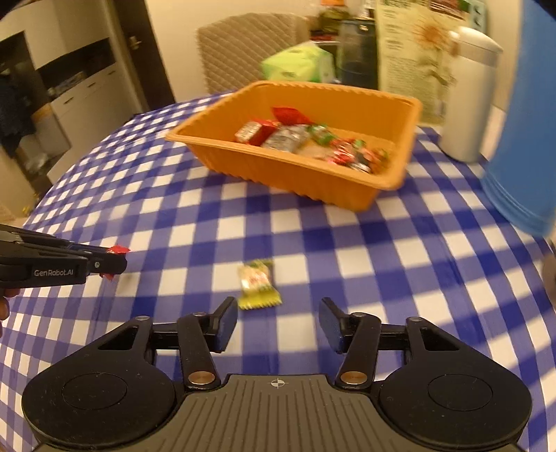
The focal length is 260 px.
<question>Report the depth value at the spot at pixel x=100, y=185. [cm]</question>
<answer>37.4 centimetres</answer>
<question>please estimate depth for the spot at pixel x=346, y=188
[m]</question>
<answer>0.218 metres</answer>
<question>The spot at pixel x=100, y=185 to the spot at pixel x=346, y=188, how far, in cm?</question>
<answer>40.7 centimetres</answer>
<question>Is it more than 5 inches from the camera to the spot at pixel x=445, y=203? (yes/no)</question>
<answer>yes</answer>
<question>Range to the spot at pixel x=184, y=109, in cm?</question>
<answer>52.8 centimetres</answer>
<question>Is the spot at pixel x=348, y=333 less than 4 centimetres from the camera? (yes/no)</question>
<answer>no</answer>
